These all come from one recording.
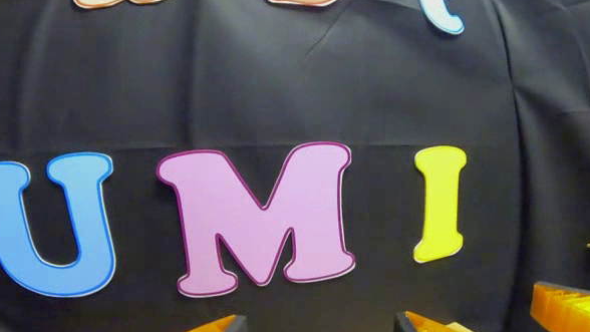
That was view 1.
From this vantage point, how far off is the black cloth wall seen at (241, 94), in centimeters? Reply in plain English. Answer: The z-distance from the camera to the black cloth wall seen at (241, 94) is 60.8cm.
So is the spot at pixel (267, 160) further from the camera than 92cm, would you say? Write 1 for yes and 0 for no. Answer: 0
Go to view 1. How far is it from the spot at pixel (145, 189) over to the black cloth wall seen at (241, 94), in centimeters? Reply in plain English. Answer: The estimated distance from the black cloth wall seen at (241, 94) to the spot at pixel (145, 189) is 27.5cm.
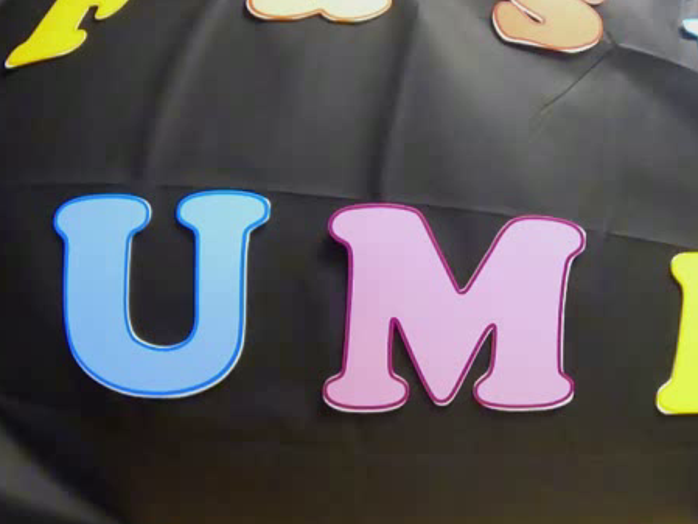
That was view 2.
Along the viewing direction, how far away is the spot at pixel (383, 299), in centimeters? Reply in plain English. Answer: Measured from the camera, the spot at pixel (383, 299) is 66.9cm away.
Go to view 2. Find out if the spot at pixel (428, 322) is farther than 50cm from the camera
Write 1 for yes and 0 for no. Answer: 1
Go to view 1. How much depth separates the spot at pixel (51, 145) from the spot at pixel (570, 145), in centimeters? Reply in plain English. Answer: Compared with the spot at pixel (51, 145), the spot at pixel (570, 145) is farther from the lens by 15.7cm.
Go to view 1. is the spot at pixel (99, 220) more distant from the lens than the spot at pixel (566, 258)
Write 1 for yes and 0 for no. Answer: 0
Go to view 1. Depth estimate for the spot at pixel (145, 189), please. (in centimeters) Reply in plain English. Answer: The spot at pixel (145, 189) has a depth from the camera of 56.1cm.
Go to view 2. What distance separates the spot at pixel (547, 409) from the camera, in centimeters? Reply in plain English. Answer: The camera sees the spot at pixel (547, 409) at a depth of 63.2cm.
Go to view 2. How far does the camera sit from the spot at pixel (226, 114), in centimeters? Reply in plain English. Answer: Looking through the camera, the spot at pixel (226, 114) is about 73.8cm away.
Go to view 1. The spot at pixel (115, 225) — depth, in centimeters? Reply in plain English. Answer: Measured from the camera, the spot at pixel (115, 225) is 54.5cm away.
